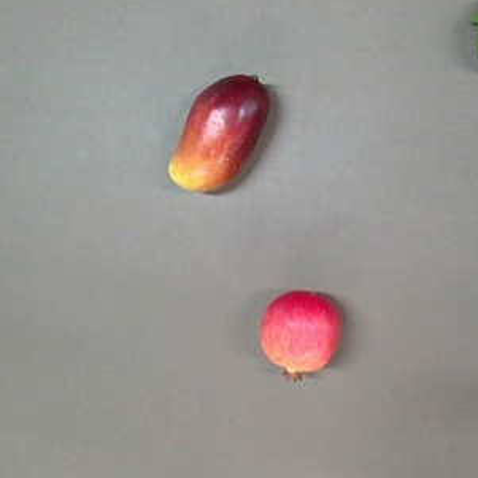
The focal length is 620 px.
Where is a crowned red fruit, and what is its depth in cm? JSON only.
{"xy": [300, 332], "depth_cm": 56.5}
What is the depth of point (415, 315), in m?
0.616
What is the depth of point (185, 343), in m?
0.656
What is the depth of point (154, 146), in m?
0.622
